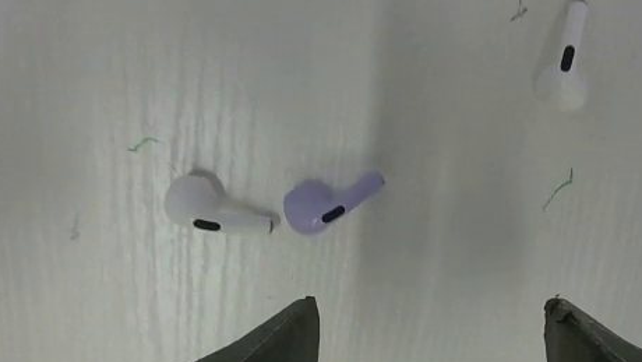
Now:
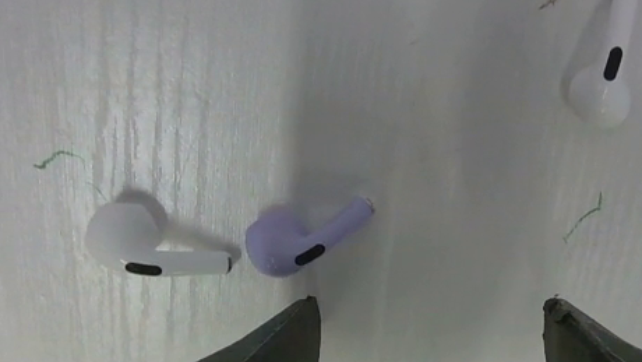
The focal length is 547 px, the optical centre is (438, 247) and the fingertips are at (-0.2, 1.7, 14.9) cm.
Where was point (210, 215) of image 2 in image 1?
[256, 187]
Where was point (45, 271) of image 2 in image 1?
[131, 233]
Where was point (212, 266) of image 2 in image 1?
[258, 227]
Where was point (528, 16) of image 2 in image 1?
[502, 26]
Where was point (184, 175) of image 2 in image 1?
[238, 155]
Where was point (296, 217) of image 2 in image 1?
[323, 186]
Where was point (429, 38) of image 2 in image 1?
[425, 45]
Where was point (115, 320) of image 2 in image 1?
[182, 273]
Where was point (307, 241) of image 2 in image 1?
[332, 204]
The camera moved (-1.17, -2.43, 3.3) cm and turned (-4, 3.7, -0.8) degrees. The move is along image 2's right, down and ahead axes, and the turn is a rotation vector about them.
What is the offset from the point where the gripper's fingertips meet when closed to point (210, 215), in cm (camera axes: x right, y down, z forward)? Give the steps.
In image 1: (256, 187)
Lens distortion: small
Without the rotation = (256, 187) rotated by (4, -3.7, 0.8) degrees = (215, 143)
Shift in y = 143 − 215 = -72 px
Pixels from centre = 143 − 247 = -104 px
Depth = (focal length × move down − pixels from centre × move ahead) ÷ shift = (547 × (-2.43) − (-104) × 3.3) ÷ (-72) = (-1329.21 − (-343.2)) ÷ (-72) = -986.01 ÷ (-72) = 13.7 cm
Right of the camera = (x − centre x) × depth ÷ focal length = (210 − 438) × 13.7 ÷ 547 = -5.7 cm
Down from the camera = (y − centre y) × depth ÷ focal length = (215 − 247) × 13.7 ÷ 547 = -0.8 cm
From the fingertips = (right, down, depth) − fingertips = (-5.7, -0.8, 13.7) − (-0.2, 1.7, 14.9) = (-5.5, -2.5, -1.2) cm
Is that point where the fingertips would close? no
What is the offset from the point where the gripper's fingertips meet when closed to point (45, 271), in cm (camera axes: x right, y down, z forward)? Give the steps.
In image 1: (131, 233)
Lens distortion: small
Without the rotation = (131, 233) rotated by (4, -3.7, 0.8) degrees = (82, 189)
Shift in y = 189 − 271 = -82 px
Pixels from centre = 189 − 247 = -58 px
Depth = (focal length × move down − pixels from centre × move ahead) ÷ shift = (547 × (-2.43) − (-58) × 3.3) ÷ (-82) = (-1329.21 − (-191.4)) ÷ (-82) = -1137.81 ÷ (-82) = 13.9 cm
Right of the camera = (x − centre x) × depth ÷ focal length = (45 − 438) × 13.9 ÷ 547 = -10.0 cm
Down from the camera = (y − centre y) × depth ÷ focal length = (271 − 247) × 13.9 ÷ 547 = 0.6 cm
From the fingertips = (right, down, depth) − fingertips = (-10.0, 0.6, 13.9) − (-0.2, 1.7, 14.9) = (-9.8, -1.1, -1.0) cm
Is that point where the fingertips would close? no
